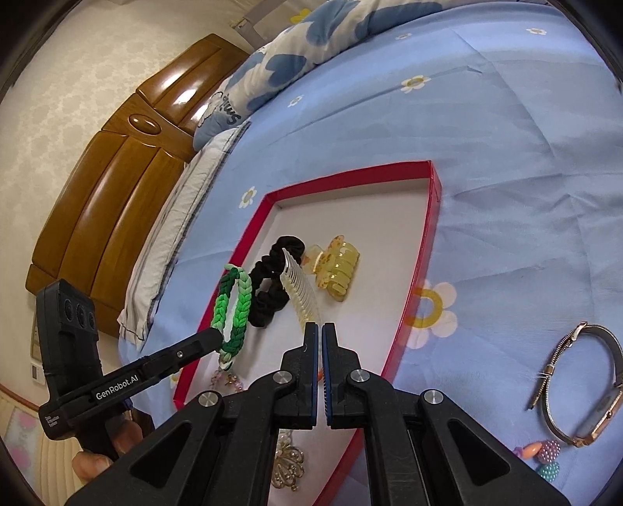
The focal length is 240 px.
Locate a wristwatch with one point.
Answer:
[584, 385]

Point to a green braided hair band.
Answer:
(234, 308)

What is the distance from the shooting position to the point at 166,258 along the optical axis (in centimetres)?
52.6

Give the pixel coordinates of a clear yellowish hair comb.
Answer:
(300,292)

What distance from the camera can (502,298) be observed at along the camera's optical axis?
0.10m

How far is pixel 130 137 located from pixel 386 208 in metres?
1.15

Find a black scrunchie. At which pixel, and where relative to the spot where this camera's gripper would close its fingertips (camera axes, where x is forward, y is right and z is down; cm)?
(269, 292), offset (8.2, -4.3, -1.4)

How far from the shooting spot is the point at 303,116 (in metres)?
0.40

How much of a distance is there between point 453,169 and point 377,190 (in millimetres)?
72

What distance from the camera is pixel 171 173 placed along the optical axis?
856mm

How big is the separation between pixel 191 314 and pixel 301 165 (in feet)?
0.92

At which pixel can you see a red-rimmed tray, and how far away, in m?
(432,218), 0.140 m

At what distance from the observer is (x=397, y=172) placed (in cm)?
17.4

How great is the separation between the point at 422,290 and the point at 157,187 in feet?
3.51

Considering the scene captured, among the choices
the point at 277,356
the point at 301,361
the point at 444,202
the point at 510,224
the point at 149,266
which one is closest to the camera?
the point at 301,361

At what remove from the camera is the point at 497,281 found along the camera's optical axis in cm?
11.0

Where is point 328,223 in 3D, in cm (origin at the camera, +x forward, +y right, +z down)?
(22.6, 1.2, -4.2)

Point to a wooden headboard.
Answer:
(113, 187)

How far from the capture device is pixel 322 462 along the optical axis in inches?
4.69

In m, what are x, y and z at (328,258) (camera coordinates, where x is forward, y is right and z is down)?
(0.174, 0.009, -0.006)

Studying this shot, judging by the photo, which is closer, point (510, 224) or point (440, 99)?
point (510, 224)

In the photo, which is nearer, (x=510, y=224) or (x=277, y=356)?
(x=510, y=224)

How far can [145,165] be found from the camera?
0.77m
